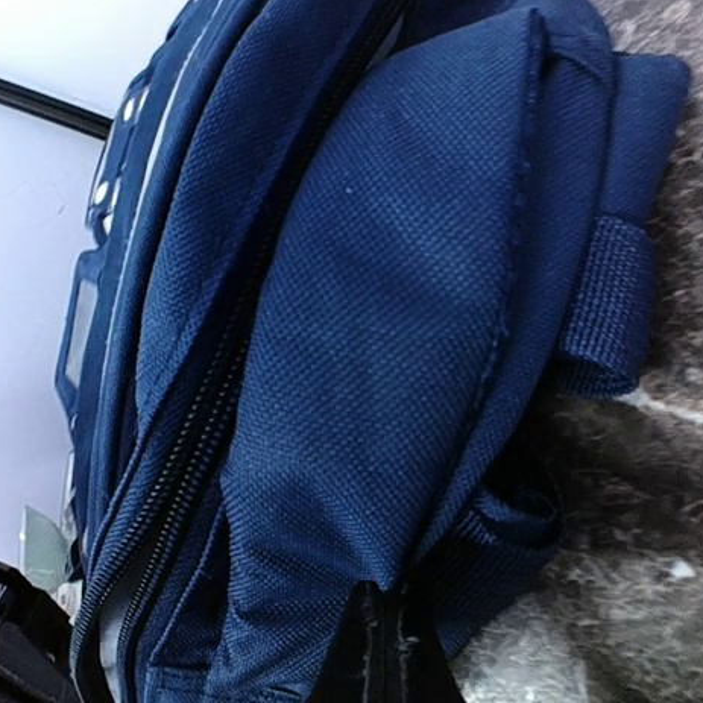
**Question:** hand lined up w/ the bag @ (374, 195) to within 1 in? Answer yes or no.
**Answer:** no

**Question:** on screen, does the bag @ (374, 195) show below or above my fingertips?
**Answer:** above

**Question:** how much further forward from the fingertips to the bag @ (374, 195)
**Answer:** about 1.9 cm

